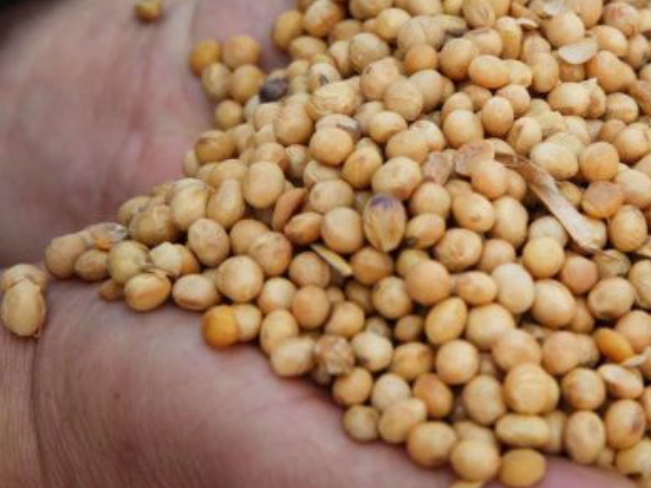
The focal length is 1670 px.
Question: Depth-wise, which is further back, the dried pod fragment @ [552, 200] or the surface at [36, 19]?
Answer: The surface at [36, 19].

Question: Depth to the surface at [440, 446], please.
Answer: 23.4 centimeters.

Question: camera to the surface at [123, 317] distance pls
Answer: 25.5 centimeters.

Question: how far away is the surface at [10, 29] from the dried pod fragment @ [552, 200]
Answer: 13.5 centimeters.

